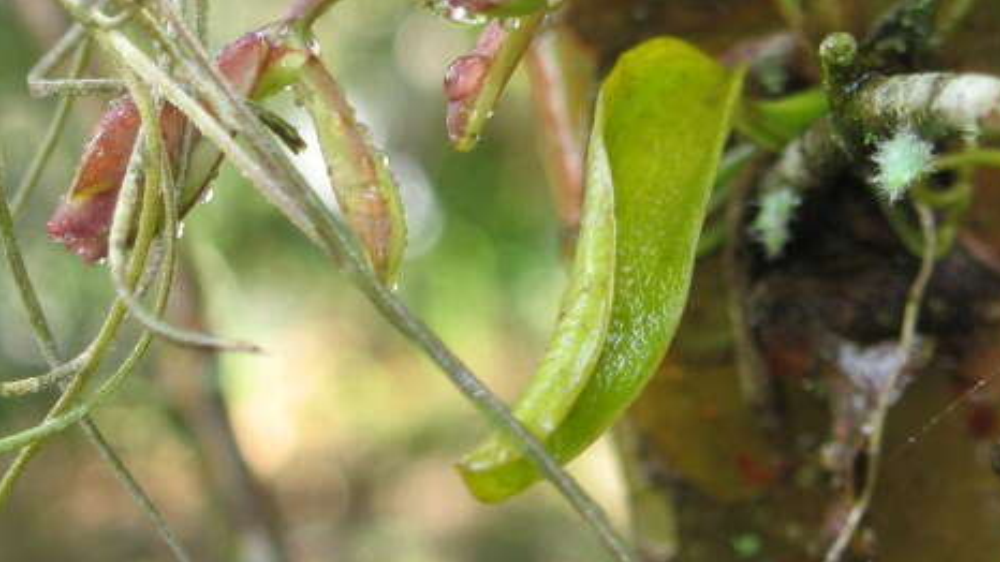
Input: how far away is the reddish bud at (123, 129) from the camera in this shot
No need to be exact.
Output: 20 centimeters
